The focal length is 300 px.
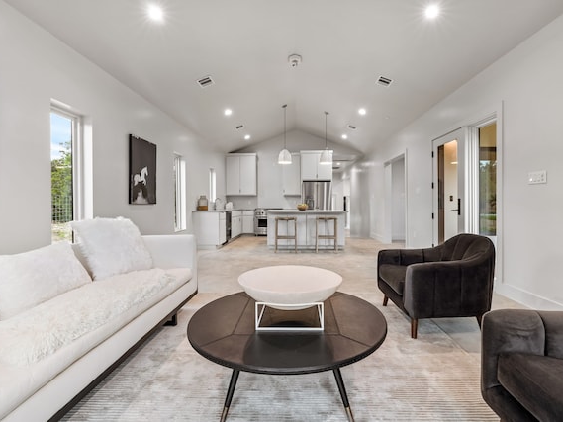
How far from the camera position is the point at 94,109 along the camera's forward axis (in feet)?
10.8

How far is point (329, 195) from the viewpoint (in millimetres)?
8803

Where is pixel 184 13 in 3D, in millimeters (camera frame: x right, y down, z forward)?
(-911, -1863, 2826)

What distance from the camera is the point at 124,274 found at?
2.25m

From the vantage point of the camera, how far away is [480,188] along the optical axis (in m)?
3.66

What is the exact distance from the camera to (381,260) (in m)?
2.78

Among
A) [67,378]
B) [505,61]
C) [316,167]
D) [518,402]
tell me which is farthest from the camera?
[316,167]

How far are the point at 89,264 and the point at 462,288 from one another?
268cm

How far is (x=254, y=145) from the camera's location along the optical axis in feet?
30.6

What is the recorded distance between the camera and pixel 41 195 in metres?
2.57

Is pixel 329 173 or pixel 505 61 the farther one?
pixel 329 173

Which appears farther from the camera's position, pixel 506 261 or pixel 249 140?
pixel 249 140

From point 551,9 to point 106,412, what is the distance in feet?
13.2

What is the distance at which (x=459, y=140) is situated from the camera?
12.8ft

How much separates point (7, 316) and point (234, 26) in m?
3.10

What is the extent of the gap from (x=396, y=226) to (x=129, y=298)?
717cm

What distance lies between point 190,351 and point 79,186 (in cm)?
233

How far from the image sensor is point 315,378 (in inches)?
65.6

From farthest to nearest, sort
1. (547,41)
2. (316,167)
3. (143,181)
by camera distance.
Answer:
(316,167)
(143,181)
(547,41)

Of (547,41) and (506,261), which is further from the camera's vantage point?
(506,261)

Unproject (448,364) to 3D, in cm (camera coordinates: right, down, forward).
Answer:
(102, 93, 179)

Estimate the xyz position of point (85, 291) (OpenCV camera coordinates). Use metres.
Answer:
(-1.16, 0.48, 1.79)

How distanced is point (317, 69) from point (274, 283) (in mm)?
3761
